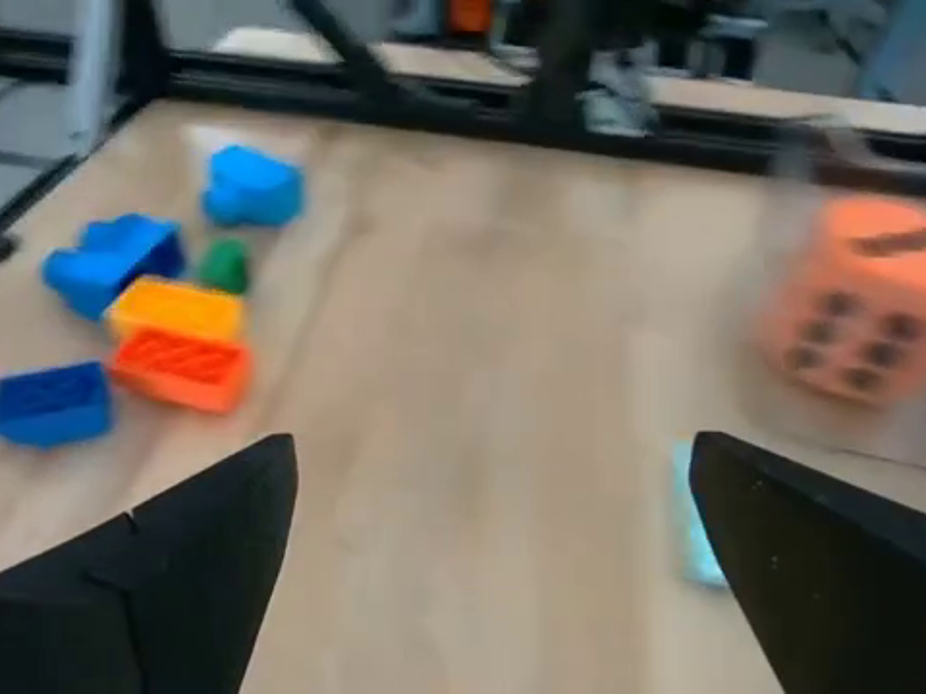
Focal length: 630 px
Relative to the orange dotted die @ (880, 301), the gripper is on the left.
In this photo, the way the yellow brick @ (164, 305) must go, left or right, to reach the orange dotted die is right.
